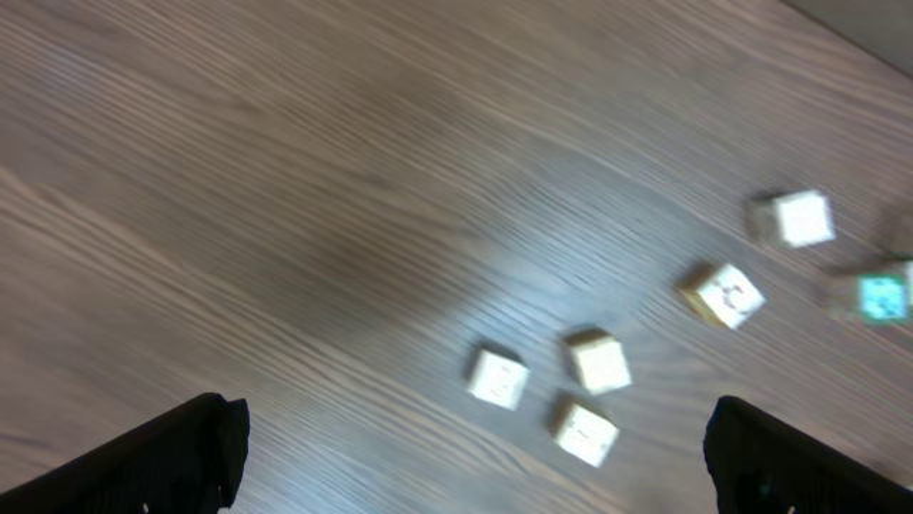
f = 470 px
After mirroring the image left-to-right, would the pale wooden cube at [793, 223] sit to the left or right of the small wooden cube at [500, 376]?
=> left
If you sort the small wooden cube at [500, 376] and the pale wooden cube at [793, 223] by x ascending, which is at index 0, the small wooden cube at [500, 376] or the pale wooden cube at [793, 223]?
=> the small wooden cube
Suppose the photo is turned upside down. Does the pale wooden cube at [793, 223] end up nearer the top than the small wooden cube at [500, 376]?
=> no
